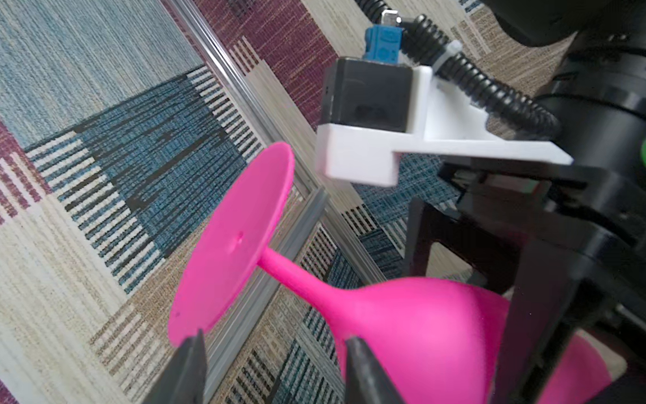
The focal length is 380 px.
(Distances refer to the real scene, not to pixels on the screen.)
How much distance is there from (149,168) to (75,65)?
17.8 centimetres

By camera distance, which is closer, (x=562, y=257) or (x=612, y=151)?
(x=562, y=257)

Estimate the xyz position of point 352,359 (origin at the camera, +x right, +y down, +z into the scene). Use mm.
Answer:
(6, 33, 96)

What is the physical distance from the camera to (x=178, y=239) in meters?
0.561

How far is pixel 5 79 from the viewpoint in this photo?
1.367 feet

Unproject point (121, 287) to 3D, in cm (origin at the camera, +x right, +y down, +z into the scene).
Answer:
(-25.9, 10.1, 47.5)

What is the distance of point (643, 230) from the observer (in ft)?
0.437

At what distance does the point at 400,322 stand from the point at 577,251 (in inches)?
2.37

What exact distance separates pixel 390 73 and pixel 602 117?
0.276 feet

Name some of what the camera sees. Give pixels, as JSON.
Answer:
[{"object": "pink glass", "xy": [416, 330]}]

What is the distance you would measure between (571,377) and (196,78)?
69.5 centimetres

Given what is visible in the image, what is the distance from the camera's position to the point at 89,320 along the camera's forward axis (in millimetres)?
436

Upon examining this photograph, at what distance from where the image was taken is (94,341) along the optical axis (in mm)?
436

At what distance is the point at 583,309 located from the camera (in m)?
0.128

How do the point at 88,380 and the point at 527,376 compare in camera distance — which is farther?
the point at 88,380

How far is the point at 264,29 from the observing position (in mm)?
693

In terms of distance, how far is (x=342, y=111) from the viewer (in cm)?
14.1

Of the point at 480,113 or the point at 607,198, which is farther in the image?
the point at 480,113
